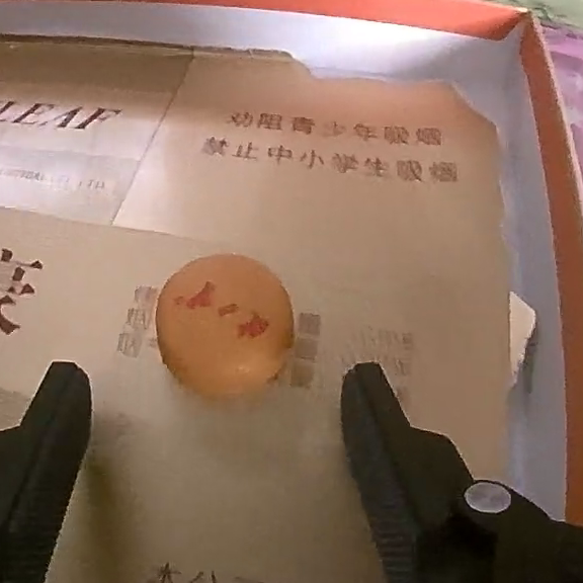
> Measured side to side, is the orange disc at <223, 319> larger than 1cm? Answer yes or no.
Yes
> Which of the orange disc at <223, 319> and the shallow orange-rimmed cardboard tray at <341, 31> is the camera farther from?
The shallow orange-rimmed cardboard tray
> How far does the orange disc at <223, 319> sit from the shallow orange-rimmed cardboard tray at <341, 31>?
About 111mm
